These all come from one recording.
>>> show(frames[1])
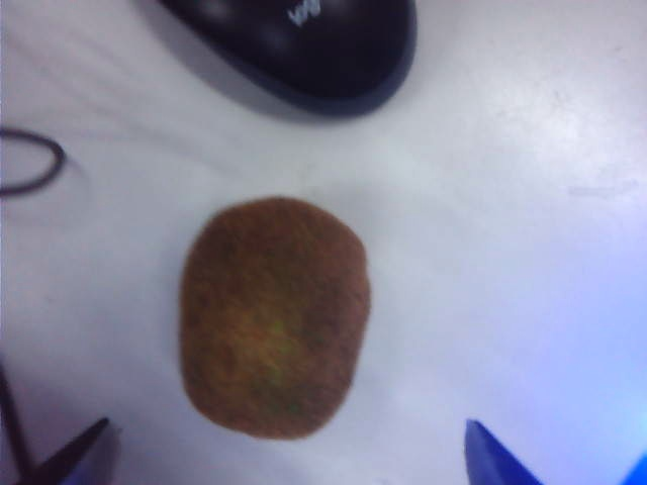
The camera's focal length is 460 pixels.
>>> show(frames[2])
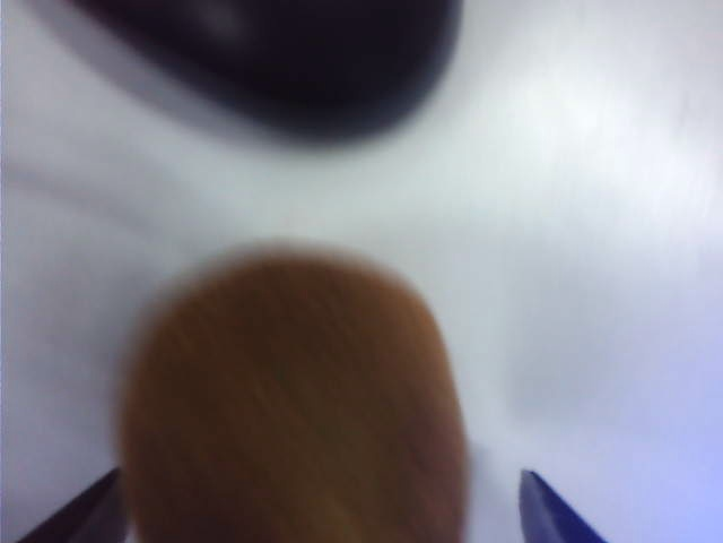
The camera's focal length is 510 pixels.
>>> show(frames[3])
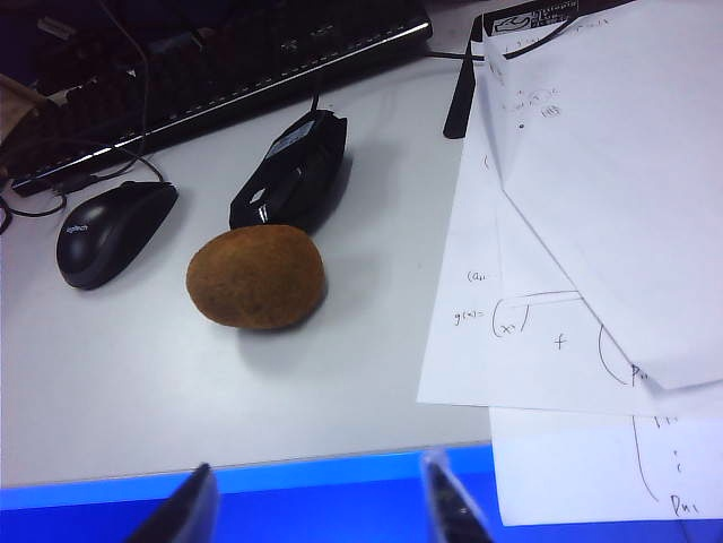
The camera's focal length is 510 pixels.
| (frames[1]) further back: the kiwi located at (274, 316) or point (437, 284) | point (437, 284) |
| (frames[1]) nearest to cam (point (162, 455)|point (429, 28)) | point (429, 28) |
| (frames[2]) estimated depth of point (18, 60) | 11.0 centimetres |
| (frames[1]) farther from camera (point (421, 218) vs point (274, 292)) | point (421, 218) |
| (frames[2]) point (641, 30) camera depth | 10.5 centimetres |
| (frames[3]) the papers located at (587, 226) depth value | 26.8 centimetres |
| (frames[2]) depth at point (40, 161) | 11.3 centimetres |
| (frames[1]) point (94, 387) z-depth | 17.9 centimetres |
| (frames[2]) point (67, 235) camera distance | 11.5 centimetres |
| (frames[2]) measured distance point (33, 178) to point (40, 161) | 0.4 centimetres |
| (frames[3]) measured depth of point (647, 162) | 28.7 centimetres |
